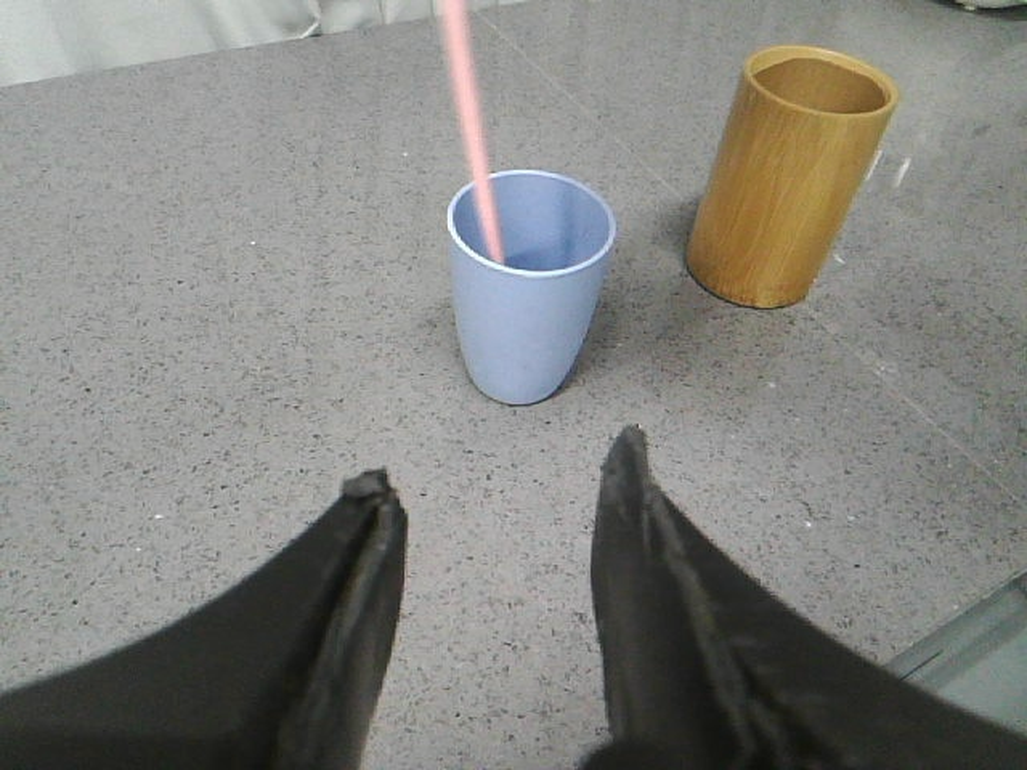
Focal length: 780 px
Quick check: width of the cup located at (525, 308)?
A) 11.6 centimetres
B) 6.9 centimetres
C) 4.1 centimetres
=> B
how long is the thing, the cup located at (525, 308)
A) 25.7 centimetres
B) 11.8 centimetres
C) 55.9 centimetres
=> B
